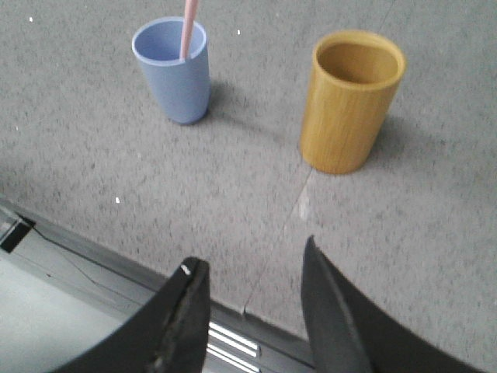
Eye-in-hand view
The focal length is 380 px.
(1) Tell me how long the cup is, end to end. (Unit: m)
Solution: About 0.117 m
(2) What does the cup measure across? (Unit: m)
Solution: About 0.068 m
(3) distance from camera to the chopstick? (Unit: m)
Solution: About 0.343 m
